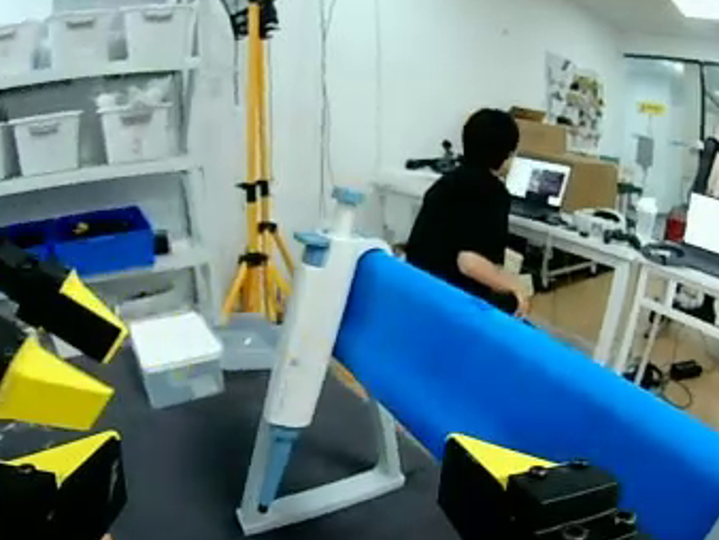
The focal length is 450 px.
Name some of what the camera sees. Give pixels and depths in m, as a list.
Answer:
- pipette (292,370): 0.249 m

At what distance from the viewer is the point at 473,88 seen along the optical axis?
3.190m

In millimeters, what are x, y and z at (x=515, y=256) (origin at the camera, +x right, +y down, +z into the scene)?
(1035, -94, 2838)

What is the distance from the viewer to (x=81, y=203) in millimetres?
1927

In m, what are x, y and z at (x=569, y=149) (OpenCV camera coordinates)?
(2.167, -1.204, 4.114)

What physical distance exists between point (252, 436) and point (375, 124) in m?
2.566

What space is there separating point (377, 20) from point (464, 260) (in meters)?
1.967

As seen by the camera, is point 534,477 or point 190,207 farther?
point 190,207

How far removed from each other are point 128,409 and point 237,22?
1921 millimetres

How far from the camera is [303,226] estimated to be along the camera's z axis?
264.8cm

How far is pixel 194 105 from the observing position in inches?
77.83

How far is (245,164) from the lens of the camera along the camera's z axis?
2.352 m

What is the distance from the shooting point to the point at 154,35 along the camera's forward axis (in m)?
1.471

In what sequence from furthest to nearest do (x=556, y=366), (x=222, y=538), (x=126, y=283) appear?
(x=126, y=283) → (x=222, y=538) → (x=556, y=366)

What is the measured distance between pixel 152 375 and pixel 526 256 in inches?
115.19

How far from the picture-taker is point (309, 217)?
8.708 ft

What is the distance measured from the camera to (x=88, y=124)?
156.1 centimetres

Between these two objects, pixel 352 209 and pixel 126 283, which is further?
pixel 126 283
